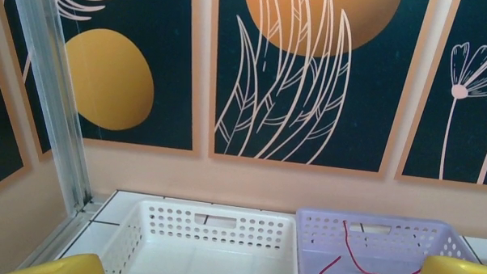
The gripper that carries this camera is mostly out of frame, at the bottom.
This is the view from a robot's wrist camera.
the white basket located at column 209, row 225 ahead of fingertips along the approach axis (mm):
341
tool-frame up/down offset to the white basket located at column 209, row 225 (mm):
259 down
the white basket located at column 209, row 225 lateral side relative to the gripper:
left
